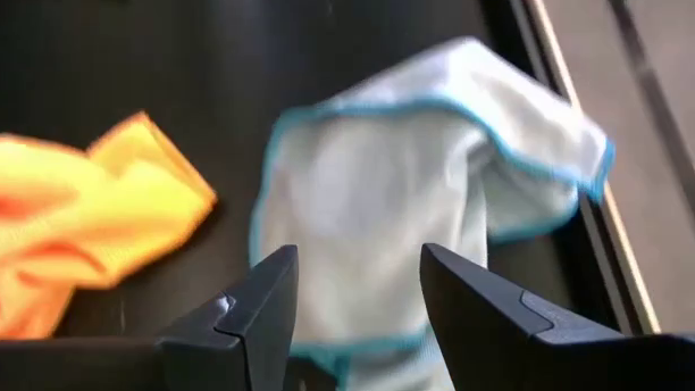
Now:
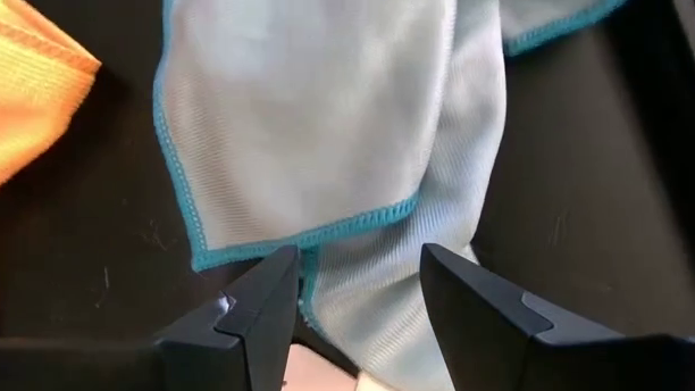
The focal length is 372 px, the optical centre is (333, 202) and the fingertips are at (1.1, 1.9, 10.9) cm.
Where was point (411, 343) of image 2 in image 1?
out of view
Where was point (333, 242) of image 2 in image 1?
[365, 354]
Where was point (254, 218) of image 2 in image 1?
[312, 325]
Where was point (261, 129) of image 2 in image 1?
[331, 266]
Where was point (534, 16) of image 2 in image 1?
[506, 222]
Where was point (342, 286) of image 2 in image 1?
[370, 389]
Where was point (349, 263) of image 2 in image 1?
[375, 371]
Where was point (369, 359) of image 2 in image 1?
out of view
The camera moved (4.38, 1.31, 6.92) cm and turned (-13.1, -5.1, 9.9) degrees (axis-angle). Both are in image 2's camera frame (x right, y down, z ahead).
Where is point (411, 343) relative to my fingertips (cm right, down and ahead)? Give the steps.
Match in image 1: out of view, so can't triangulate
Estimated depth ≈ 12.8 cm
Right of the camera = (x − centre x) × depth ÷ focal length = (411 − 333) × 12.8 ÷ 372 = 2.7 cm
Down from the camera = (y − centre y) × depth ÷ focal length = (343 − 202) × 12.8 ÷ 372 = 4.9 cm
From the fingertips = (right, down, depth) − fingertips = (2.7, 4.9, 12.8) − (1.1, 1.9, 10.9) = (1.6, 3.0, 1.9) cm
Between the fingers? no
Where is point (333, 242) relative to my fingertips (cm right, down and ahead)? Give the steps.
Match in image 1: (365, 354)
Lens distortion: small
With the camera's turn undone = (365, 354) rotated by (13.1, 5.1, -9.9) degrees = (413, 253)
Shift in x = 413 − 333 = 80 px
Pixels from centre = 413 − 333 = 80 px
Depth = (focal length × move right − pixels from centre × move ahead) ÷ shift = (372 × 4.38 − 80 × 6.92) ÷ 80 = (1629.36 − 553.6) ÷ 80 = 1075.76 ÷ 80 = 13.4 cm
Right of the camera = (x − centre x) × depth ÷ focal length = (333 − 333) × 13.4 ÷ 372 = 0.0 cm
Down from the camera = (y − centre y) × depth ÷ focal length = (242 − 202) × 13.4 ÷ 372 = 1.4 cm
From the fingertips = (right, down, depth) − fingertips = (0.0, 1.4, 13.4) − (1.1, 1.9, 10.9) = (-1.1, -0.5, 2.5) cm
Between the fingers? no
